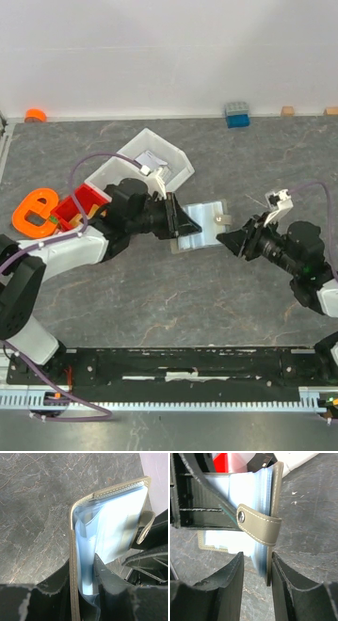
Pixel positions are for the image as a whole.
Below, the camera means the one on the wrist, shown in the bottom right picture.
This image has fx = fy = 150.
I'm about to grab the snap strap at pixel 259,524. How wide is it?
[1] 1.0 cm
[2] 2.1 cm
2
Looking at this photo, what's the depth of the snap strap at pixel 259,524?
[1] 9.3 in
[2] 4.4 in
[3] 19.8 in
2
